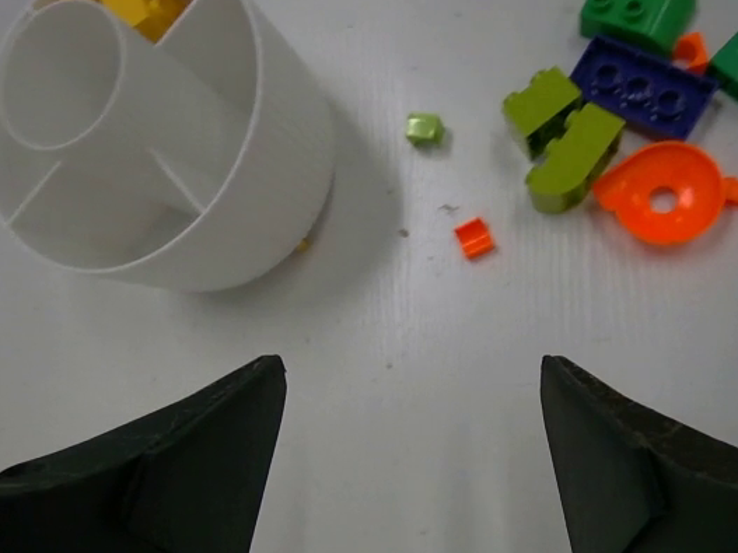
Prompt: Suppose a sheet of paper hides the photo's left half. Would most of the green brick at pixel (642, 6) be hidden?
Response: no

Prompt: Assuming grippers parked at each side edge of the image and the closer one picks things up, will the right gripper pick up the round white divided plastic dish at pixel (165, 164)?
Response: no

